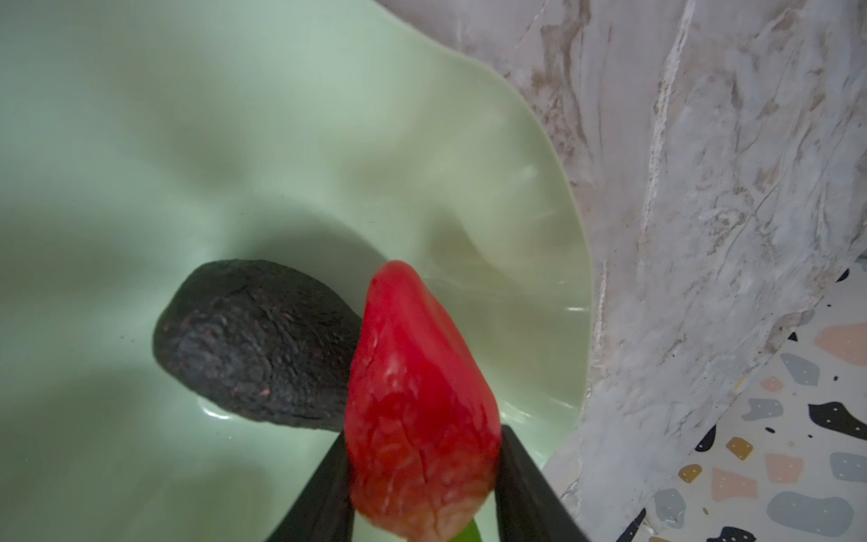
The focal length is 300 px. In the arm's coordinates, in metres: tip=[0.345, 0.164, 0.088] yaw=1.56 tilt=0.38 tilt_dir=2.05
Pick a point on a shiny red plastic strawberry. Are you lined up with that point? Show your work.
Shiny red plastic strawberry: pixel (418, 403)
Spot straight below the gripper: (423, 441)
Gap right in the picture ≈ -0.005 m
Gap up in the picture ≈ 0.024 m
Picture right, in the arm's axes = (cos(yaw), sin(yaw)) = (cos(1.56), sin(1.56)) = (0.011, 1.000)
Picture up, in the arm's axes = (-sin(yaw), cos(yaw)) = (-1.000, 0.011)
Move = gap right * picture right + gap up * picture up = -0.005 * (0.011, 1.000) + 0.024 * (-1.000, 0.011) = (-0.024, -0.005) m
Target = tip + move = (0.345, 0.164) + (-0.024, -0.005) = (0.321, 0.159) m
Distance to move = sqrt((-0.024)^2 + (-0.005)^2) = 0.025 m
Lined up (within 0.02 m)? 0.025 >= 0.02, so no
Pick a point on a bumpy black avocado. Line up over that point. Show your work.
Bumpy black avocado: pixel (253, 342)
Spot straight below the gripper: (423, 441)
Gap right in the picture ≈ -0.046 m
Gap up in the picture ≈ 0.030 m
Picture right, in the arm's axes = (cos(yaw), sin(yaw)) = (cos(1.56), sin(1.56)) = (0.011, 1.000)
Picture up, in the arm's axes = (-sin(yaw), cos(yaw)) = (-1.000, 0.011)
Move = gap right * picture right + gap up * picture up = -0.046 * (0.011, 1.000) + 0.030 * (-1.000, 0.011) = (-0.031, -0.046) m
Target = tip + move = (0.345, 0.164) + (-0.031, -0.046) = (0.314, 0.118) m
Distance to move = sqrt((-0.031)^2 + (-0.046)^2) = 0.055 m
Lined up before the move (within 0.02 m)? 0.055 >= 0.02, so no
